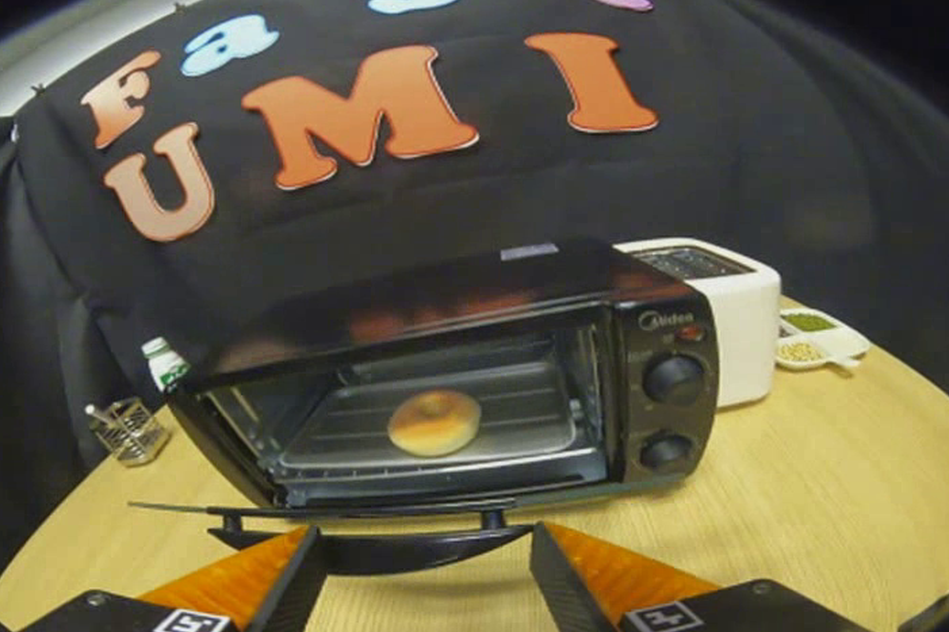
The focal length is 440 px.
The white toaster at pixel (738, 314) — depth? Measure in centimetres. About 29.7 cm
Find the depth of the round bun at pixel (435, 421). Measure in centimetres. About 32.8 cm
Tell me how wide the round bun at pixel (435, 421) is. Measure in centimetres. About 7.3 cm
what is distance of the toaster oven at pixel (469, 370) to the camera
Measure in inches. About 17.4 in
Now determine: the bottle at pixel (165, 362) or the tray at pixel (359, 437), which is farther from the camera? The bottle
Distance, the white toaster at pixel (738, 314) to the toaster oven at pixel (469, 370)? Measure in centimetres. About 26.4 cm
